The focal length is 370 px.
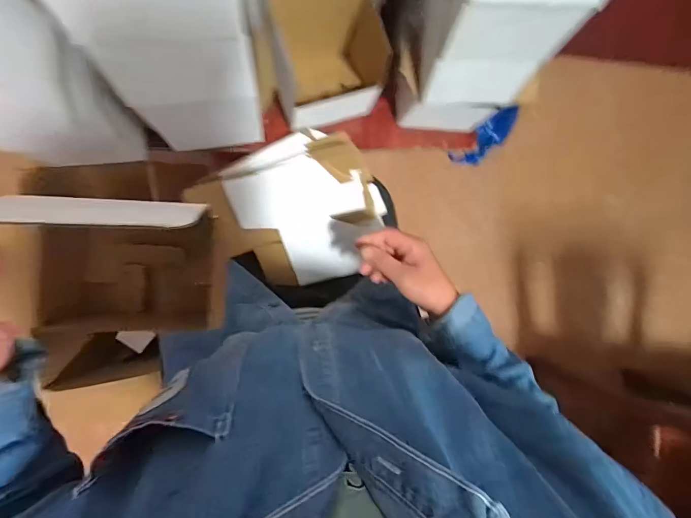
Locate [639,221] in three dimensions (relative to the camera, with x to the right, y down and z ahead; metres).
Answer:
(0.894, -0.113, 1.120)

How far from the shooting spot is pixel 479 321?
0.437m

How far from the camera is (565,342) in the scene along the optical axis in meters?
1.190

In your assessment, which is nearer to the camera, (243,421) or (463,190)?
(243,421)

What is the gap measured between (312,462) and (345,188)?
36.1 cm

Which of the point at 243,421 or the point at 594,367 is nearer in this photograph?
the point at 243,421

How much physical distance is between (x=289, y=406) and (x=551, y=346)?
120.2 cm

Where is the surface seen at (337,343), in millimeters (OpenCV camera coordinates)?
(-8, 85, 371)

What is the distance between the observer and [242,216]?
0.532m

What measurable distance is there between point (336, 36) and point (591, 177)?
105.3 cm

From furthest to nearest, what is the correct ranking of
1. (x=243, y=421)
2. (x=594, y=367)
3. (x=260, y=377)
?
(x=594, y=367)
(x=260, y=377)
(x=243, y=421)

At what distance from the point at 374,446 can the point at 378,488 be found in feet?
0.077

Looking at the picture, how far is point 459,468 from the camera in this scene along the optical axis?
252 mm

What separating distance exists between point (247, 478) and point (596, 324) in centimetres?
139.6

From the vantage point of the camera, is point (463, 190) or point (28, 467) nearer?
point (28, 467)

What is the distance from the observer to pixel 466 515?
0.193 metres

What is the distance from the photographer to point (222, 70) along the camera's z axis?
0.992 feet

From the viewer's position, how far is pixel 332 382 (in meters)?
0.314

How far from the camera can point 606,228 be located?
1.199 meters

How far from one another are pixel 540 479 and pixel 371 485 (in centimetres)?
11.8

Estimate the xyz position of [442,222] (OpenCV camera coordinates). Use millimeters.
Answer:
(354, -134, 1344)

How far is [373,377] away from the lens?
319mm

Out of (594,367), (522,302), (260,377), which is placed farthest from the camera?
(522,302)
